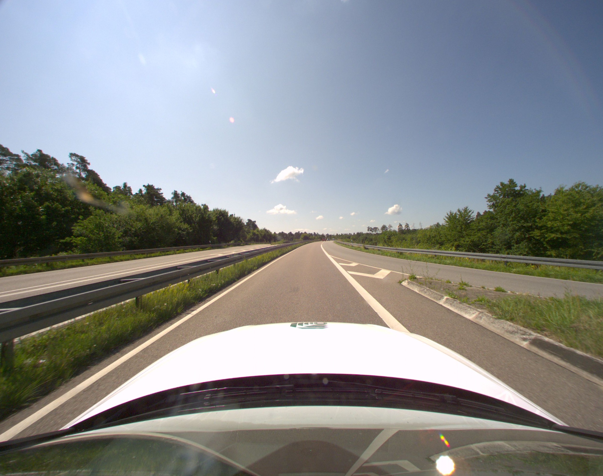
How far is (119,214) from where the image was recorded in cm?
2671

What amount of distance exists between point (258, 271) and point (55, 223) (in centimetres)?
2617

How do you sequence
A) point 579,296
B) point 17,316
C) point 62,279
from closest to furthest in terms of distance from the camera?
1. point 17,316
2. point 579,296
3. point 62,279

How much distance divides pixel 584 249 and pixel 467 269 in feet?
57.6

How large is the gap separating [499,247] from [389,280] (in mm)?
25485

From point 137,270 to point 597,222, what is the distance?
111ft

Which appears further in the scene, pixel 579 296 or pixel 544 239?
pixel 544 239

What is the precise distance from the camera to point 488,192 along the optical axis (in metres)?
29.6

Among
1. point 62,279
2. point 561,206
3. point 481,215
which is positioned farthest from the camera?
point 481,215

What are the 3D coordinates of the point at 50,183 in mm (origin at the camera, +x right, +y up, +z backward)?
(-30149, 6231, -26668)

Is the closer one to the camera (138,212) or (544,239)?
(544,239)

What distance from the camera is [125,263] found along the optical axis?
1499 centimetres

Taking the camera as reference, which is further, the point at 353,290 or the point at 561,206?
the point at 561,206

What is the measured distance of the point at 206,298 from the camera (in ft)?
19.0

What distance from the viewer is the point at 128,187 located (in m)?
66.0

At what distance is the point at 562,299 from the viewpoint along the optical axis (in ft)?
13.5

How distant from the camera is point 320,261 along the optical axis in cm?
1464

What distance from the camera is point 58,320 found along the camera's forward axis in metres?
2.84

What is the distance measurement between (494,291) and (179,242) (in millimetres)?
35318

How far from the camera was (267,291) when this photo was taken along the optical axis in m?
6.45

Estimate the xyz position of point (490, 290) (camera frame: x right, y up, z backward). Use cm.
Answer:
(470, -135, -575)

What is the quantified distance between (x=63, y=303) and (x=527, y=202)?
34.6 metres

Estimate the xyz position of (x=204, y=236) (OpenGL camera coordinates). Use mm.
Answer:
(-17879, 18, -39703)
